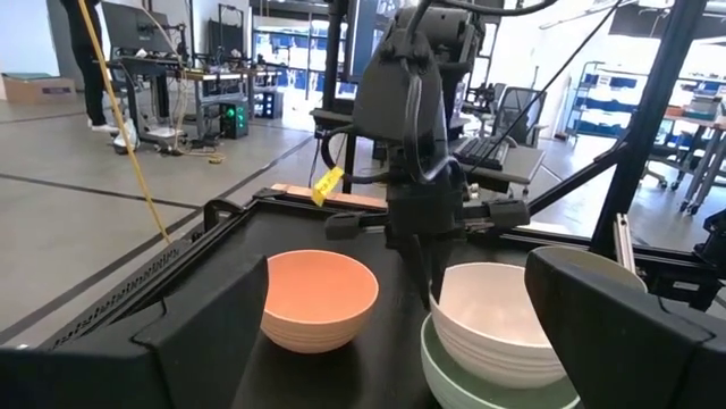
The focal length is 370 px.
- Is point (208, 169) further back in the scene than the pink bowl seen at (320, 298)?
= Yes
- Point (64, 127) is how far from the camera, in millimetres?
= 4241
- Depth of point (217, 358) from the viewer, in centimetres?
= 7.8
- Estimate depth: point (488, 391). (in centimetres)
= 32.6
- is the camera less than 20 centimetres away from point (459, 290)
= No
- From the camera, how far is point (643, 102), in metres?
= 0.634
